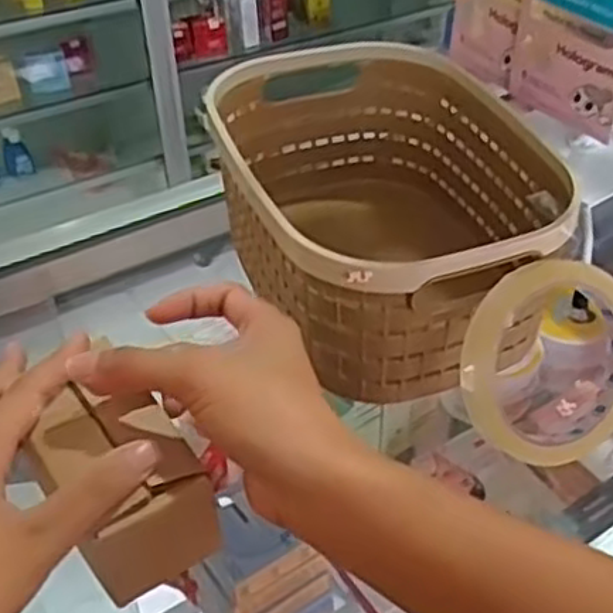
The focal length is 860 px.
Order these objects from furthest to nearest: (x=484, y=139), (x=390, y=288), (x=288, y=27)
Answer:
1. (x=288, y=27)
2. (x=484, y=139)
3. (x=390, y=288)

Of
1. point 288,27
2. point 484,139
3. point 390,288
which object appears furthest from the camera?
point 288,27

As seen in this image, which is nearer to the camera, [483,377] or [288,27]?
[483,377]

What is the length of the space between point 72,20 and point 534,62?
59.90 inches

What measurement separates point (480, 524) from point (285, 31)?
72.80 inches

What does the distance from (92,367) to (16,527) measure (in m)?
0.068

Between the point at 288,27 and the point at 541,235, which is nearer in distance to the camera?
the point at 541,235

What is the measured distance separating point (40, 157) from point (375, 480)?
2.026 meters

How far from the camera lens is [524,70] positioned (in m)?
0.500

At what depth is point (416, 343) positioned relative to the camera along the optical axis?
0.413m

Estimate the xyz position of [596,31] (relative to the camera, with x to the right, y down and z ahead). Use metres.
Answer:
(0.155, -0.146, 0.449)

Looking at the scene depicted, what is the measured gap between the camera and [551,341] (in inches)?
27.68

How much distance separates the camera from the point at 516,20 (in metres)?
0.498

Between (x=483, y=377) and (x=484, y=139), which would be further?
(x=484, y=139)

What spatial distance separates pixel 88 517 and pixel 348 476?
3.85 inches

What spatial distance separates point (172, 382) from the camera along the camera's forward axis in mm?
339

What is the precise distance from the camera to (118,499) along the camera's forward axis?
33.2 cm

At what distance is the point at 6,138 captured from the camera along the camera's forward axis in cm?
187.0

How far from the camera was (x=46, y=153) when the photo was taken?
7.172 feet

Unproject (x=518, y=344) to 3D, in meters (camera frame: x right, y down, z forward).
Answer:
(0.114, 0.021, 0.451)

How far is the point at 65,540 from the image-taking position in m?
0.321

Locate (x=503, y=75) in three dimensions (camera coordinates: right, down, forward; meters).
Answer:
(0.121, -0.142, 0.523)

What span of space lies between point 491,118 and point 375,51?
0.086m
